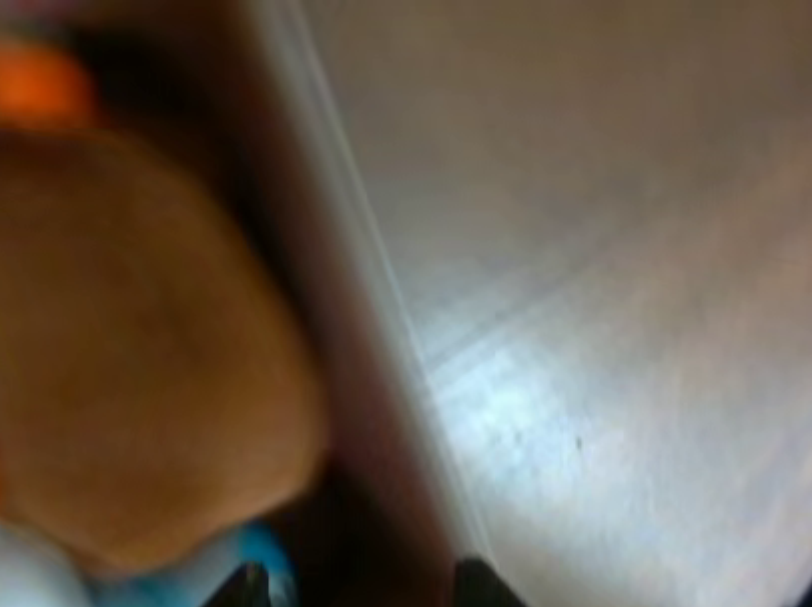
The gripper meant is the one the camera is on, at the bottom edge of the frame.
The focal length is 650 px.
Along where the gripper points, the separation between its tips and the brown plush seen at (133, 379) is 2.2 in.
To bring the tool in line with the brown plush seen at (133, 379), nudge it left.
